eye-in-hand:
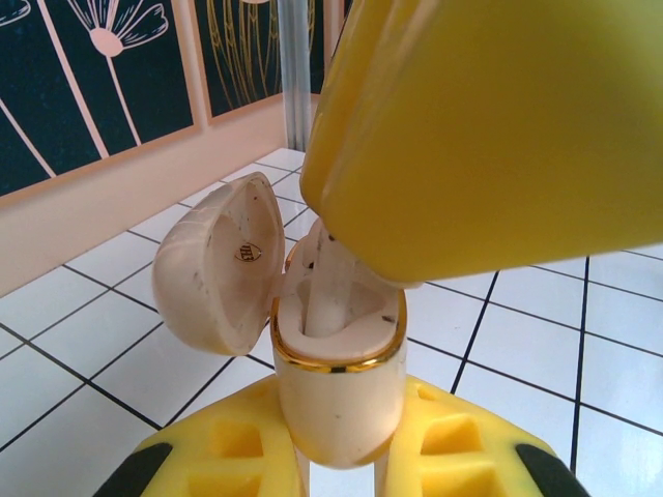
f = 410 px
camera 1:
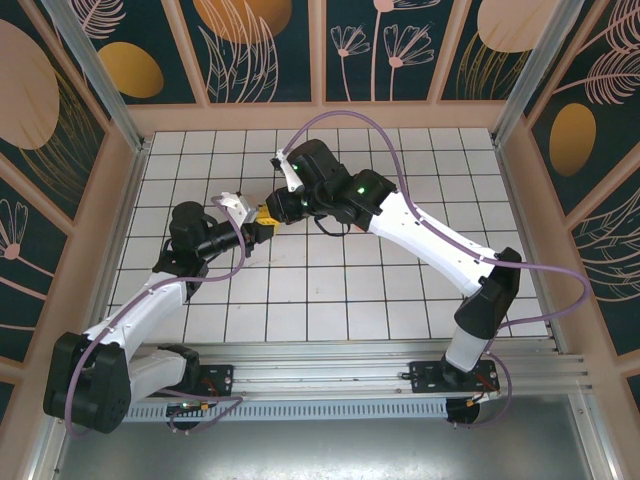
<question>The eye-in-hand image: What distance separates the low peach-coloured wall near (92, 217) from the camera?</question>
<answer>21.8 inches</answer>
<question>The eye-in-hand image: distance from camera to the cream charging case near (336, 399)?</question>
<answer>2.4 inches</answer>
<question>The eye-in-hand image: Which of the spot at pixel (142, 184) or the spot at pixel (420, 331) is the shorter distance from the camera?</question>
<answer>The spot at pixel (420, 331)</answer>
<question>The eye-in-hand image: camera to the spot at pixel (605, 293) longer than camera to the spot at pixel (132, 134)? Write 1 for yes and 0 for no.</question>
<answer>0</answer>
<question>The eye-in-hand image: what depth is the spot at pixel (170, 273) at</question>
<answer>2.5 inches</answer>
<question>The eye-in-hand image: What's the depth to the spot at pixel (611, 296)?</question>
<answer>18.9 inches</answer>
